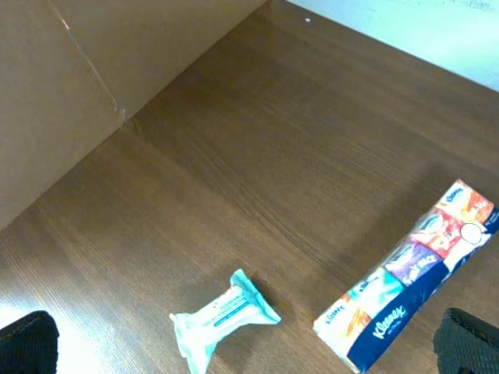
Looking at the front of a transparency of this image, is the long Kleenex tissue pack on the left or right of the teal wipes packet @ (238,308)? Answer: right
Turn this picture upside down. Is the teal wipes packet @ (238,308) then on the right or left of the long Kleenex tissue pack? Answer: right
